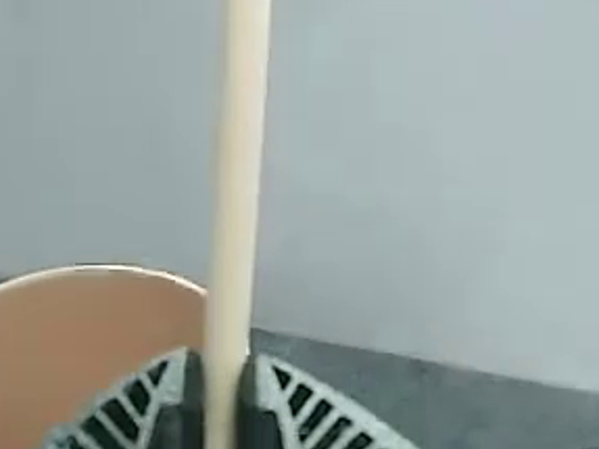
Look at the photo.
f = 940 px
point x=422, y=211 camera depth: 48.9 cm
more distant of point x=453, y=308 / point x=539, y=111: point x=453, y=308
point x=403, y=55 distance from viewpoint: 45.5 cm
